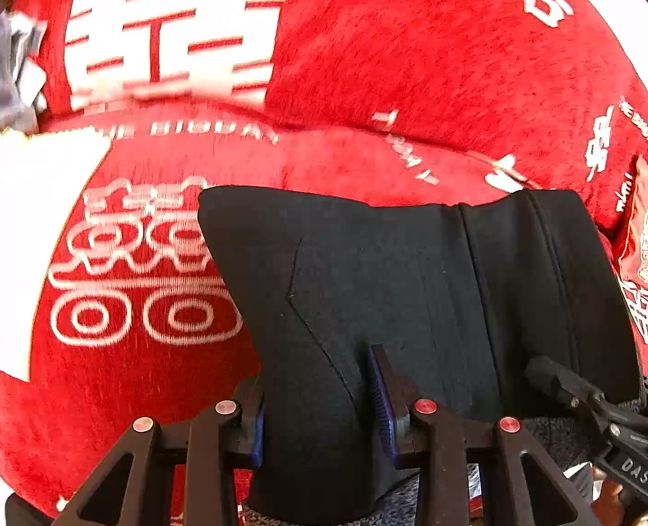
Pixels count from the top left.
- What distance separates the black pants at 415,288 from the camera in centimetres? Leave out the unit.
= 14.7
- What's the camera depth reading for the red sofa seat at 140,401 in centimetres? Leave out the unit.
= 14.8
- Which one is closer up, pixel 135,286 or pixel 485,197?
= pixel 135,286
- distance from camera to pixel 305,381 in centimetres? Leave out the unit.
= 9.9
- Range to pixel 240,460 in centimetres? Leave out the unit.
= 6.3
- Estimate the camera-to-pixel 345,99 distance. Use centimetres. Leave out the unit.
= 36.3
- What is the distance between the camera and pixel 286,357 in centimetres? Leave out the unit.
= 10.3
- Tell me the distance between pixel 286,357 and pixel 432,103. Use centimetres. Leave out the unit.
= 41.1
